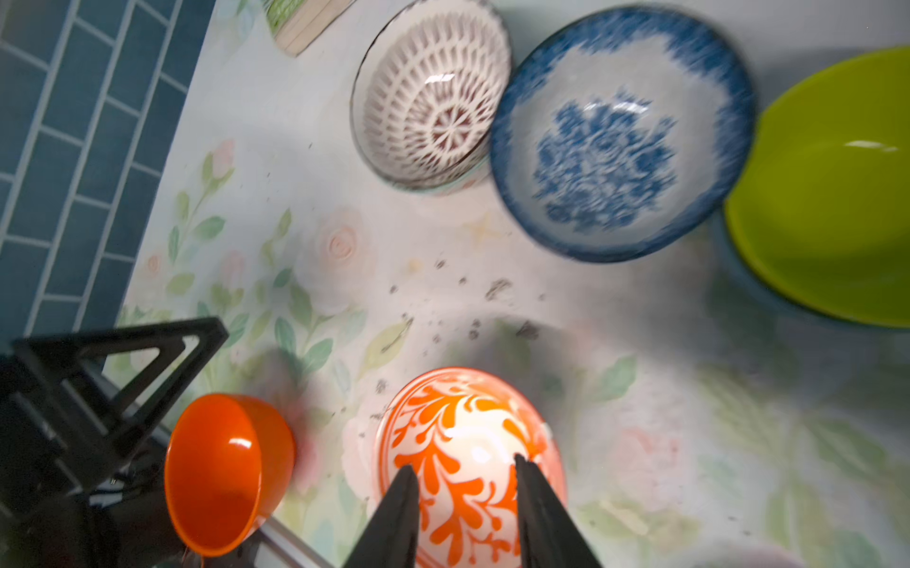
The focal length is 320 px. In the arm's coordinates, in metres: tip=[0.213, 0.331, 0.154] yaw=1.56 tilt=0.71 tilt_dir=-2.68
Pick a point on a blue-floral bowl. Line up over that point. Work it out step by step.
Blue-floral bowl: at (623, 123)
Spot straight below the gripper: (517, 414)
Offset right in the image ≈ 0.064 m
Offset up in the image ≈ 0.157 m
Image right, in the arm's axes = (cos(yaw), sin(yaw)) = (cos(1.56), sin(1.56)) = (0.011, 1.000)
Image up, in the arm's axes = (-sin(yaw), cos(yaw)) = (-1.000, 0.011)
Move = offset right · image right + offset up · image up = 0.064 · (0.011, 1.000) + 0.157 · (-1.000, 0.011) = (-0.156, 0.066) m
Target = tip + move = (0.213, 0.331) + (-0.156, 0.066) = (0.057, 0.397) m
Distance to move = √((-0.156)² + 0.066²) = 0.169 m
Lined up before moving (within 0.02 m)? 0.169 ≥ 0.02, so no
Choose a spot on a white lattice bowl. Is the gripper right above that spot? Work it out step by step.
White lattice bowl: at (434, 72)
Spot straight below the gripper: (517, 414)
Offset right in the image ≈ -0.058 m
Offset up in the image ≈ 0.223 m
Image right, in the arm's axes = (cos(yaw), sin(yaw)) = (cos(1.56), sin(1.56)) = (0.011, 1.000)
Image up, in the arm's axes = (-sin(yaw), cos(yaw)) = (-1.000, 0.011)
Move = offset right · image right + offset up · image up = -0.058 · (0.011, 1.000) + 0.223 · (-1.000, 0.011) = (-0.224, -0.056) m
Target = tip + move = (0.213, 0.331) + (-0.224, -0.056) = (-0.011, 0.275) m
Distance to move = √((-0.224)² + (-0.056)²) = 0.231 m
Lined up (within 0.02 m)? 0.231 ≥ 0.02, so no
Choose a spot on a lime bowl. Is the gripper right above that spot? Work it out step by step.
Lime bowl: at (816, 209)
Spot straight below the gripper: (517, 414)
Offset right in the image ≈ 0.156 m
Offset up in the image ≈ 0.104 m
Image right, in the arm's axes = (cos(yaw), sin(yaw)) = (cos(1.56), sin(1.56)) = (0.011, 1.000)
Image up, in the arm's axes = (-sin(yaw), cos(yaw)) = (-1.000, 0.011)
Move = offset right · image right + offset up · image up = 0.156 · (0.011, 1.000) + 0.104 · (-1.000, 0.011) = (-0.102, 0.157) m
Target = tip + move = (0.213, 0.331) + (-0.102, 0.157) = (0.111, 0.488) m
Distance to move = √((-0.102)² + 0.157²) = 0.187 m
Lined up (within 0.02 m)? 0.187 ≥ 0.02, so no
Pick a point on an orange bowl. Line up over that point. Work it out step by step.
Orange bowl: at (229, 464)
Spot straight below the gripper: (517, 414)
Offset right in the image ≈ -0.276 m
Offset up in the image ≈ -0.069 m
Image right, in the arm's axes = (cos(yaw), sin(yaw)) = (cos(1.56), sin(1.56)) = (0.011, 1.000)
Image up, in the arm's axes = (-sin(yaw), cos(yaw)) = (-1.000, 0.011)
Move = offset right · image right + offset up · image up = -0.276 · (0.011, 1.000) + (-0.069) · (-1.000, 0.011) = (0.066, -0.277) m
Target = tip + move = (0.213, 0.331) + (0.066, -0.277) = (0.279, 0.054) m
Distance to move = √(0.066² + (-0.277)²) = 0.285 m
Lined up before moving (within 0.02 m)? 0.285 ≥ 0.02, so no
